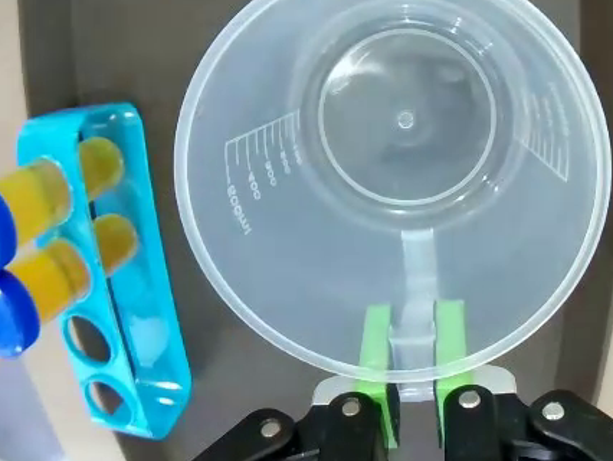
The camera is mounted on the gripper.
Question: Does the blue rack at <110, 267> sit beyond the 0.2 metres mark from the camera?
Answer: Yes

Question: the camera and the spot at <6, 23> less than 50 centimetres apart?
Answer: Yes

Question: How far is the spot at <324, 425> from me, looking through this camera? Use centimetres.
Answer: 10.3

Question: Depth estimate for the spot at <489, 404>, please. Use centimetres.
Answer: 9.9

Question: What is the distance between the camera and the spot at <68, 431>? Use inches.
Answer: 14.7

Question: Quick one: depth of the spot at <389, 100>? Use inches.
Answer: 8.0

